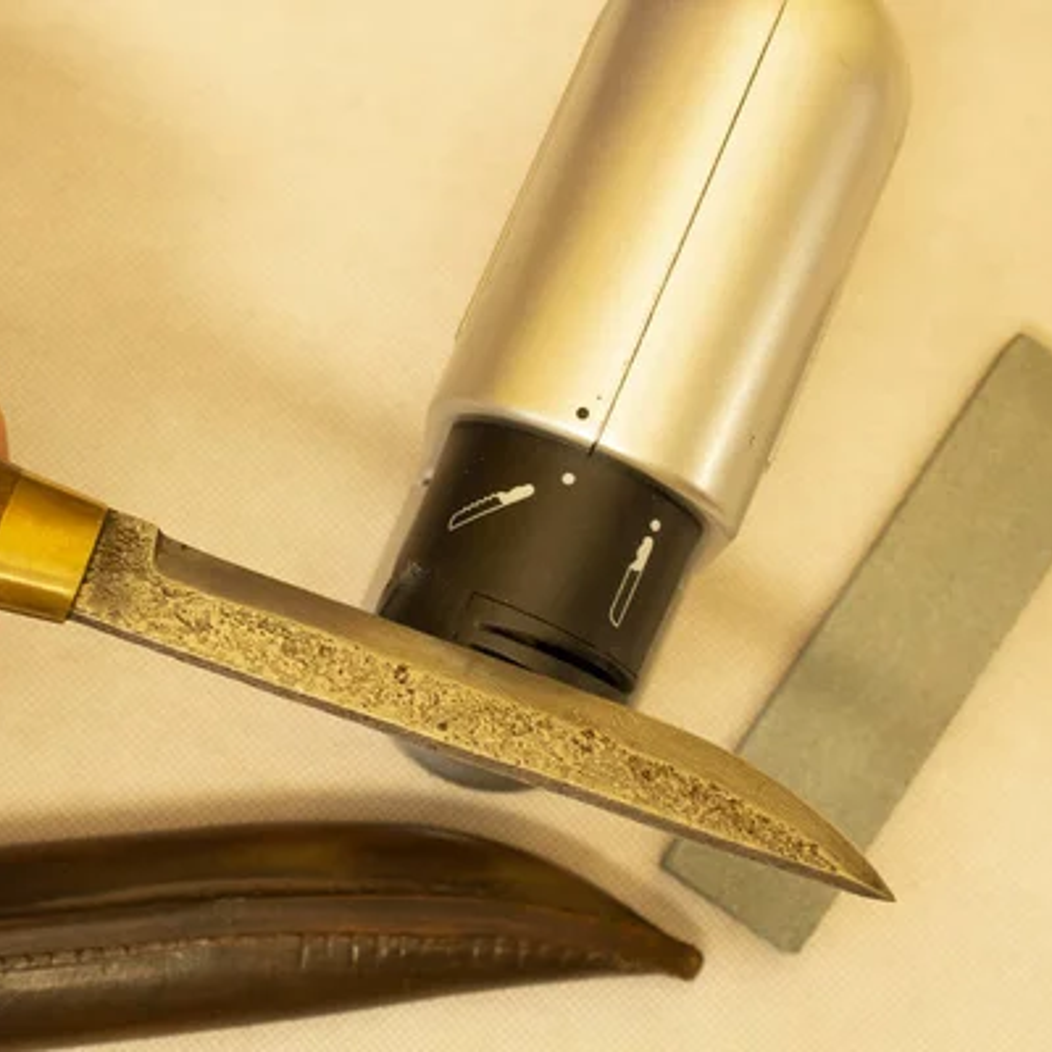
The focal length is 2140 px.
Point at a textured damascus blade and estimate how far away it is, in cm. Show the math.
Pixel: (451, 703)
Endpoints: (95, 569), (884, 884)
Size in the image = √((884 - 95)² + (884 - 569)²) = 850 px
Physical size ≈ 13.9 cm
Distance from the camera = focal length · physical size / size in the image = 2140 · 13.9 / 850 = 35.0 cm
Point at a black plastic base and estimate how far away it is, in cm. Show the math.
Pixel: (540, 561)
Endpoints: (411, 527), (674, 595)
Size in the image = √((674 - 411)² + (595 - 527)²) = 272 px
Physical size ≈ 4.9 cm
Distance from the camera = focal length · physical size / size in the image = 2140 · 4.9 / 272 = 38.6 cm
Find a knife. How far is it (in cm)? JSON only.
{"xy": [230, 619], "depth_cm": 34.6}
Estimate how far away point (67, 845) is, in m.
0.454
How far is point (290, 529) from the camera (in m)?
0.467
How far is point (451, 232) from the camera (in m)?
0.482
